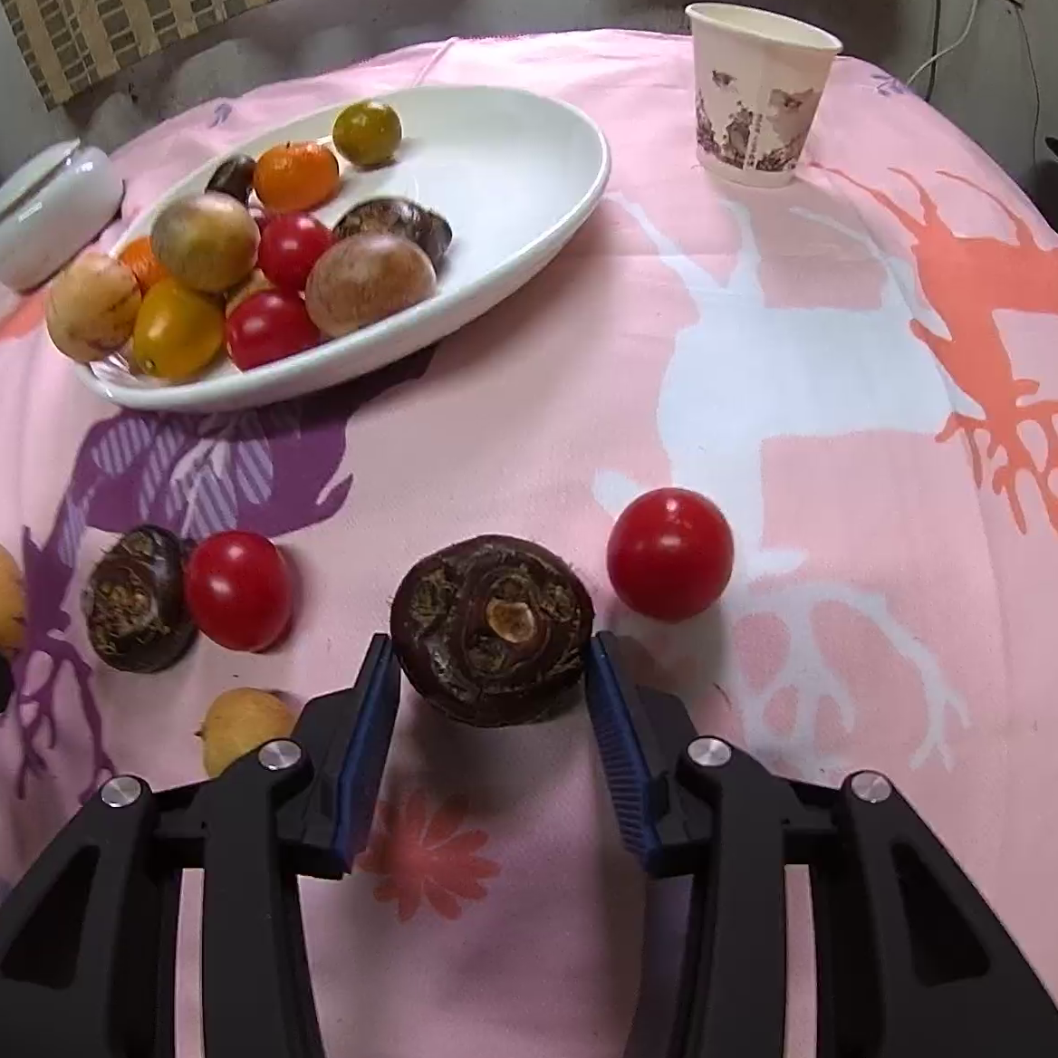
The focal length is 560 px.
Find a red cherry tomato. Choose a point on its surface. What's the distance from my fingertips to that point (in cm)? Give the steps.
Where the fingertips would meet: pixel (501, 661), depth ≈ 12.9 cm
Red cherry tomato: pixel (672, 547), depth ≈ 11.4 cm
Forward = object depth − fingertip depth = 11.4 − 12.9 = -1.5 cm
Right of the fingertips ≈ 3.6 cm
Down from the fingertips ≈ -2.8 cm
Total distance = √(forward² + right² + down²) = √((-1.5)² + 3.6² + (-2.8)²) = 4.8 cm
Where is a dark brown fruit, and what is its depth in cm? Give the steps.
Pixel: (491, 625)
Opposite edges: (393, 607), (584, 653)
Span in the image = √((584 − 393)² + (653 − 607)²) = 196 px
Real span ≈ 4.1 cm
Distance = focal length × real span / span in the image = 560 × 4.1 / 196 = 11.7 cm
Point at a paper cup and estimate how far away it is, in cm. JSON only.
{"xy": [763, 64], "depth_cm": 15.5}
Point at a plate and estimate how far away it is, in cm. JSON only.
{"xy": [515, 167], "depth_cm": 23.2}
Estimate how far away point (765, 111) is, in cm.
17.7
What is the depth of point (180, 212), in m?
0.151
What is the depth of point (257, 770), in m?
0.072
